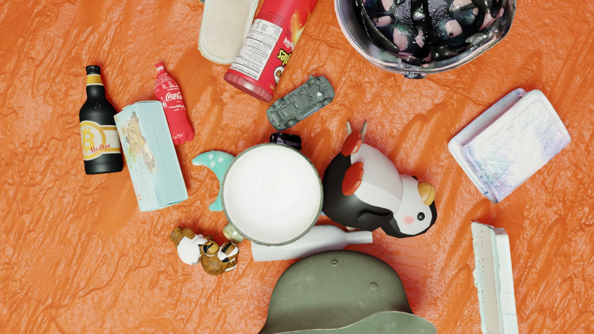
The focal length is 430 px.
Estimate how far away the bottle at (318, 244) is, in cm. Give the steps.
Endpoints: (253, 256), (370, 231)
Physical size: about 19.8 cm
Size in the image = sqrt((370 - 253)^2 + (256 - 231)^2) = 120 px
Depth = focal length * physical size / size in the image = 430 * 19.8 / 120 = 71.0 cm
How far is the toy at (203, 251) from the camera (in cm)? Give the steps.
Endpoints: (169, 238), (237, 260)
Physical size: about 11.9 cm
Size in the image = sqrt((237 - 169)^2 + (260 - 238)^2) = 71 px
Depth = focal length * physical size / size in the image = 430 * 11.9 / 71 = 72.1 cm
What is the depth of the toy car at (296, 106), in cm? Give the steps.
Endpoints: (271, 124), (329, 82)
Physical size: about 12.0 cm
Size in the image = sqrt((329 - 271)^2 + (124 - 82)^2) = 72 px
Depth = focal length * physical size / size in the image = 430 * 12.0 / 72 = 71.7 cm
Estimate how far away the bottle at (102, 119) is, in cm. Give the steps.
Endpoints: (91, 65), (104, 172)
Physical size: about 18.3 cm
Size in the image = sqrt((104 - 91)^2 + (172 - 65)^2) = 108 px
Depth = focal length * physical size / size in the image = 430 * 18.3 / 108 = 72.9 cm
